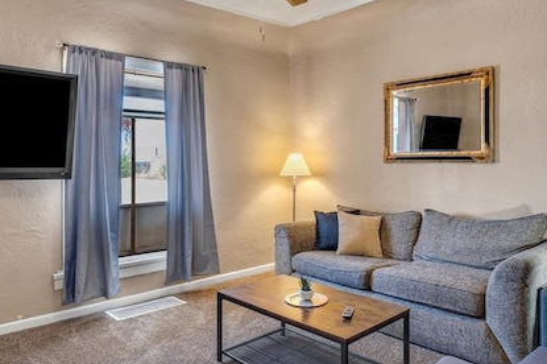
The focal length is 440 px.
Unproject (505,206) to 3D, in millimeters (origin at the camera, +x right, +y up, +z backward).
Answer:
(1862, -194, -3497)

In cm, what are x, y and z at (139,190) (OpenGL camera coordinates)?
(-136, -8, -453)

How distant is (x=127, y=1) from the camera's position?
3881 mm

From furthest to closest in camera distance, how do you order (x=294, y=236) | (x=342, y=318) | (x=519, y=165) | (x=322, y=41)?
1. (x=322, y=41)
2. (x=294, y=236)
3. (x=519, y=165)
4. (x=342, y=318)

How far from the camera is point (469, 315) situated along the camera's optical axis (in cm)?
279

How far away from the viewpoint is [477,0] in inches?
141

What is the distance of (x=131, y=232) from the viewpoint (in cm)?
450

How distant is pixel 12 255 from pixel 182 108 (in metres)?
1.84

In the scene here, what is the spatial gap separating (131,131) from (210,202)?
3.44 ft

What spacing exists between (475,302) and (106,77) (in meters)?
3.26

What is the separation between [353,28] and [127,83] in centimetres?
234

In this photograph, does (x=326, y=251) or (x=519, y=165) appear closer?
(x=519, y=165)

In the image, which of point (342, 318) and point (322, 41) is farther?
point (322, 41)

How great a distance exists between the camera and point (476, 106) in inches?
143

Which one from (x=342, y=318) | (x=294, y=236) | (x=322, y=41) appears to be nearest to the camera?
(x=342, y=318)

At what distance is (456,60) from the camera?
12.3 feet

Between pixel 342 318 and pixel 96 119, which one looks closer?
pixel 342 318

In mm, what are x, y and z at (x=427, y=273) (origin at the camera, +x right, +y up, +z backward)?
(1105, -654, -3144)

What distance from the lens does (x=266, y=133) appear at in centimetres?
497

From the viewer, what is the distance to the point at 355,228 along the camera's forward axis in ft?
12.9

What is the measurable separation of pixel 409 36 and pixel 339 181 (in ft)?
5.26

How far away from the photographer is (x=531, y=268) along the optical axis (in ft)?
8.32

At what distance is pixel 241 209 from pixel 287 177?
750mm
